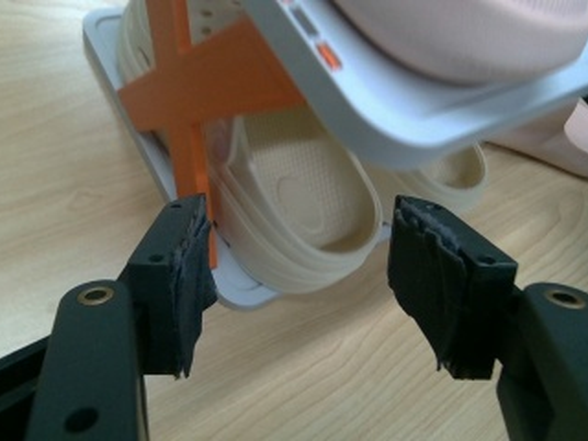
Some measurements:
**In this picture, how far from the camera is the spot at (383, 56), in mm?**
123 millimetres

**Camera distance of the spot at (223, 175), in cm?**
22.6 centimetres

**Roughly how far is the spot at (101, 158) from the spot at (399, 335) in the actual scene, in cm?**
23.4 centimetres

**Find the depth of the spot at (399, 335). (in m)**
0.280 metres

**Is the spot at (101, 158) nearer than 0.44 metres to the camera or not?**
yes

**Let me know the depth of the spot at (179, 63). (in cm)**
17.6 centimetres

